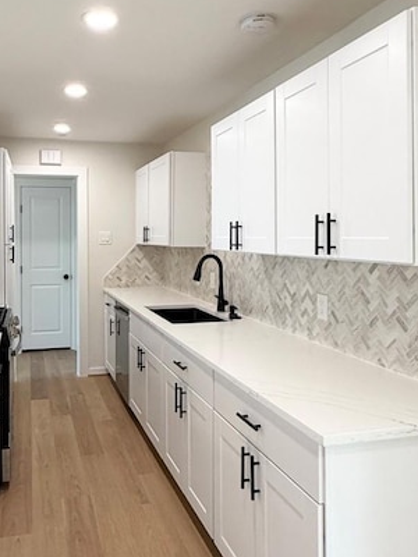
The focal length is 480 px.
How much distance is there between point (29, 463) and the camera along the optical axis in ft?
10.2

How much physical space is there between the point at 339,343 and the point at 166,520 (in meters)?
1.28

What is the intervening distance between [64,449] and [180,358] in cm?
132

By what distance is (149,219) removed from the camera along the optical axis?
455cm

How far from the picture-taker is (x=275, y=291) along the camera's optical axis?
308cm

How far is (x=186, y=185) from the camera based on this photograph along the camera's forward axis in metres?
3.97

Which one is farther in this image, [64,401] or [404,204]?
[64,401]

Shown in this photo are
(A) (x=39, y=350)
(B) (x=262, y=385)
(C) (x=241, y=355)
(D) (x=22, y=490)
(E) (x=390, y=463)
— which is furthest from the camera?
(A) (x=39, y=350)

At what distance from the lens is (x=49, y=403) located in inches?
166

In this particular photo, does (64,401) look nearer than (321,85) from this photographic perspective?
No

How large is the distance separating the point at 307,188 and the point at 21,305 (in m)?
4.73

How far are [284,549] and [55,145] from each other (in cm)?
423

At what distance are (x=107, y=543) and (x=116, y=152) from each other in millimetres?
3786

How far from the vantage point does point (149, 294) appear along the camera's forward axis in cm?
464

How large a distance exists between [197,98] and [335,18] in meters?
1.40

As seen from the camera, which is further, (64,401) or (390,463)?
(64,401)

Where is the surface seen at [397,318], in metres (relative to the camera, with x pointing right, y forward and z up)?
(0.74, 2.13, -0.15)

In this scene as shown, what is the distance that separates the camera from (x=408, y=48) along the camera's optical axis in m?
1.55

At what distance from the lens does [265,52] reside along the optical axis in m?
2.58

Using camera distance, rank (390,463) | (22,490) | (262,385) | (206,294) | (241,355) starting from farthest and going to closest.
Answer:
(206,294) → (22,490) → (241,355) → (262,385) → (390,463)

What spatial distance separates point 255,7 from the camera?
204 centimetres

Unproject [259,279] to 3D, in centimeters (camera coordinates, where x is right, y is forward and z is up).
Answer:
(30, 326, 1)

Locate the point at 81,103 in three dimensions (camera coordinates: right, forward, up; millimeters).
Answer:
(-973, 3389, 1325)
